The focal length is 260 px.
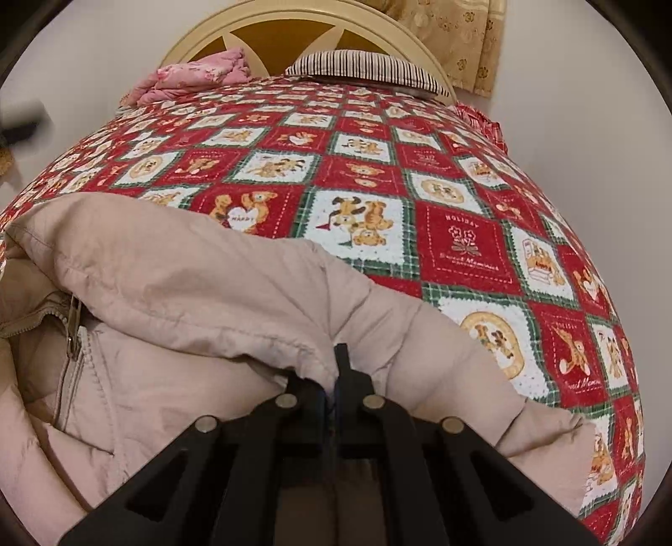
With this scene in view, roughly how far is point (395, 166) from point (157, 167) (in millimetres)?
298

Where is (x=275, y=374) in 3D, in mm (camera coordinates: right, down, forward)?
(-21, 35, 96)

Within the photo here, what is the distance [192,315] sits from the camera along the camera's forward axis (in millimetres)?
97

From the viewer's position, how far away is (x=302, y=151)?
27.9cm

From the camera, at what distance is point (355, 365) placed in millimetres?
108

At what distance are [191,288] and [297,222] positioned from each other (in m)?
0.102

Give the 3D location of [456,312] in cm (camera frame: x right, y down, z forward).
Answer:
(8.0, 1.7, 14.8)

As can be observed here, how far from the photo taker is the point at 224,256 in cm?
11.7

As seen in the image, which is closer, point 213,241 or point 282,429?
point 282,429

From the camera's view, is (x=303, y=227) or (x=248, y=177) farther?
(x=248, y=177)

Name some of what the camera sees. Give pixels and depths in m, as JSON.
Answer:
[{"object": "striped pillow", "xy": [370, 70], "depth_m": 0.717}, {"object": "puffy beige jacket", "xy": [190, 293], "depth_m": 0.102}]

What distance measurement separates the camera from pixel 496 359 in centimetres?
12.7

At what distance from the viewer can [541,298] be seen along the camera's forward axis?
0.522ft

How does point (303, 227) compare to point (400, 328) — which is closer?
point (400, 328)

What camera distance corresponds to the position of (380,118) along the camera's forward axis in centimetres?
42.6

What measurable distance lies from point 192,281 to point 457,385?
123mm

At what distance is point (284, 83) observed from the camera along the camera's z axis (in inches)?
29.04

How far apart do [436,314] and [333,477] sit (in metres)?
0.085
